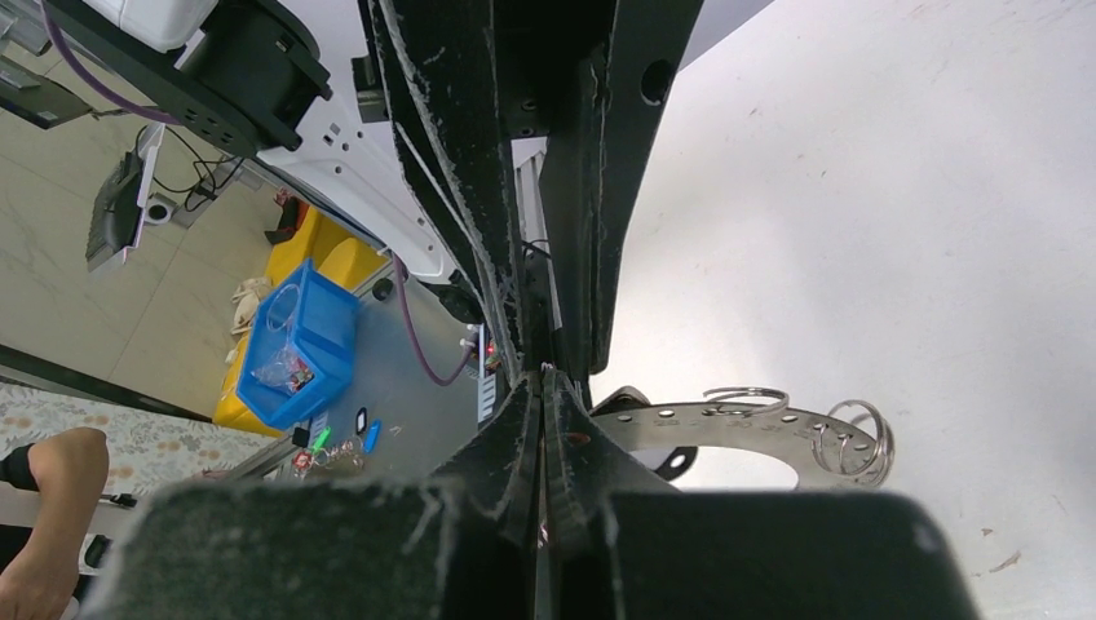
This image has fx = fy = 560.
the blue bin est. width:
24.1cm
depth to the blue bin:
86.4cm
